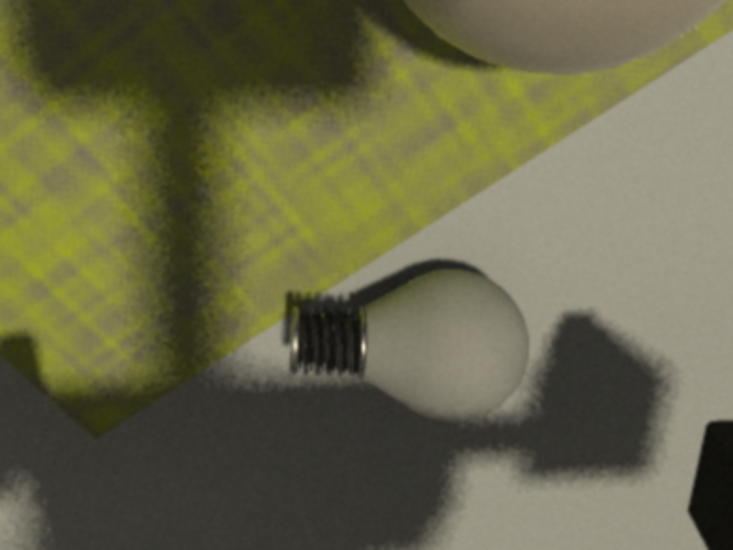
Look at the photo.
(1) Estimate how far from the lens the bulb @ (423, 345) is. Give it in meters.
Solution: 0.161
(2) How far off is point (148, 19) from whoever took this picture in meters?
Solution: 0.153
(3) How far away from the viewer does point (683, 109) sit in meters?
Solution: 0.170
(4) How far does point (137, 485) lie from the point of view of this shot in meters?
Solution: 0.206
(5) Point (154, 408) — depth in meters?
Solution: 0.195
